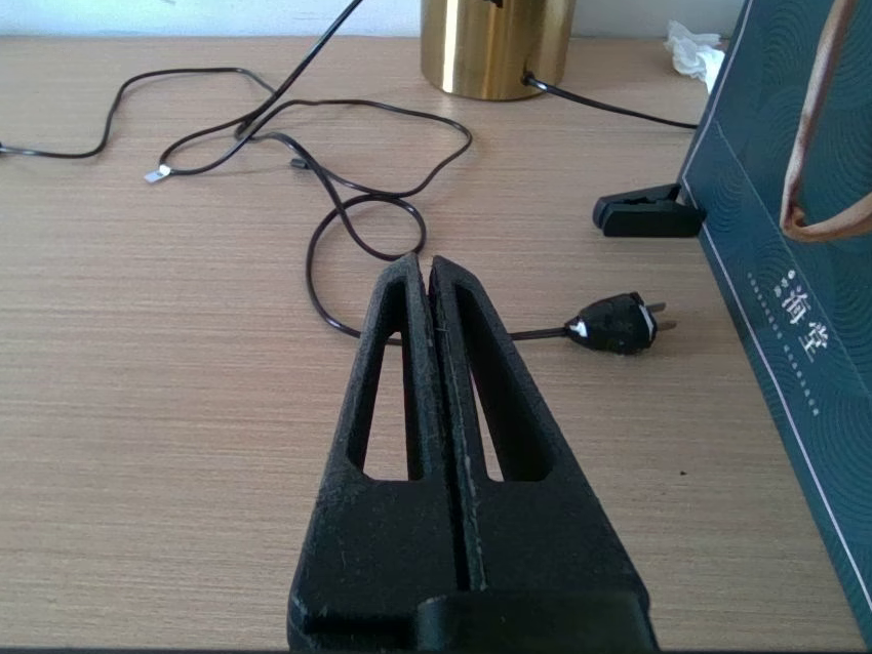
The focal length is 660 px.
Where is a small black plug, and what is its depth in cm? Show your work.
Pixel: (616, 327)
Edges: (605, 298), (632, 353)
Apparent size = √((632 - 605)² + (353 - 298)²) = 61 px
Real size ≈ 3.1 cm
Distance from the camera = focal length · real size / apparent size = 660 · 3.1 / 61 = 33.5 cm
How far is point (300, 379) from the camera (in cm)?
34.0
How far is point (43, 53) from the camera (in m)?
0.586
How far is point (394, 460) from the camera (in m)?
0.302
